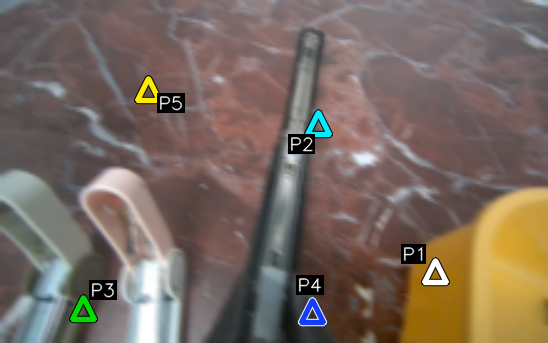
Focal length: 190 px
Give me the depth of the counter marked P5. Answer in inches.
8.5 inches
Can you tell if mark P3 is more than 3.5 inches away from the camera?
Yes
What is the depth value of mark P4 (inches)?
2.7 inches
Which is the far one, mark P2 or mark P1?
Mark P2
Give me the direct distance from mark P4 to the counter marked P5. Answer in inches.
9.7 inches
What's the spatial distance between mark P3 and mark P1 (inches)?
8.1 inches
